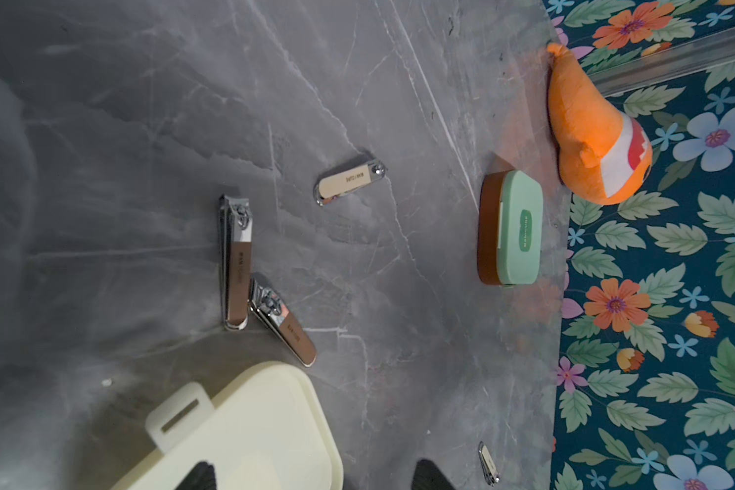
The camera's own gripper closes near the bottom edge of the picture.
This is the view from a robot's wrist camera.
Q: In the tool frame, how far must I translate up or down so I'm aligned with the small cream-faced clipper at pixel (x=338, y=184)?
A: The up/down offset of the small cream-faced clipper at pixel (x=338, y=184) from the tool axis, in the end effector's frame, is 5.2 cm up.
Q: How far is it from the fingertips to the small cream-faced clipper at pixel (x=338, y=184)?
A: About 14.5 cm from the small cream-faced clipper at pixel (x=338, y=184).
